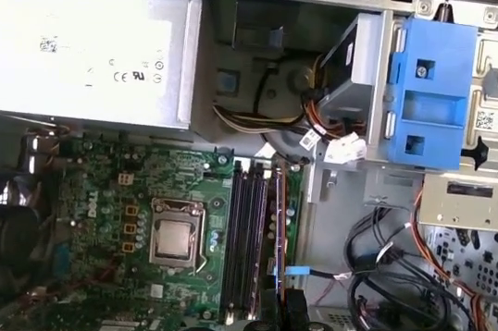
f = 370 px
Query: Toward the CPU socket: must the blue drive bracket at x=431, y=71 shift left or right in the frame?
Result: Left.
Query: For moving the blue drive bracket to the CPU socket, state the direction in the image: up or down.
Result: Down.
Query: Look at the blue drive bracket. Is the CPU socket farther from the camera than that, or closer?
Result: Farther.
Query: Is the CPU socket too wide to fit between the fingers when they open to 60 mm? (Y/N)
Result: N.
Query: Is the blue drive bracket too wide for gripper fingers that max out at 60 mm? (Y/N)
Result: N.
